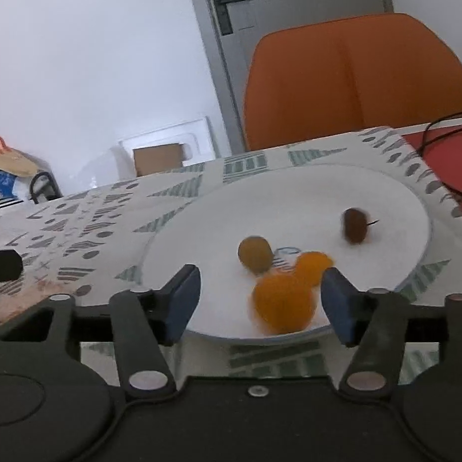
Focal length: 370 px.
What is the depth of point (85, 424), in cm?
4.2
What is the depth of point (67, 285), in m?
0.315
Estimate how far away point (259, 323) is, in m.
0.213
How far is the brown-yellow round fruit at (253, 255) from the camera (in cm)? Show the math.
Physical size: about 2.5 cm
Edges: (240, 262), (270, 247)
Apparent size = sqrt((270 - 240)^2 + (262 - 247)^2) = 34 px
Distance = focal length * physical size / apparent size = 370 * 2.5 / 34 = 27.2 cm
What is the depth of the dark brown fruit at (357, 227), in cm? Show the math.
Physical size: about 2.7 cm
Edges: (357, 208), (357, 244)
Apparent size = 244 - 208 = 36 px
Distance = focal length * physical size / apparent size = 370 * 2.7 / 36 = 27.8 cm
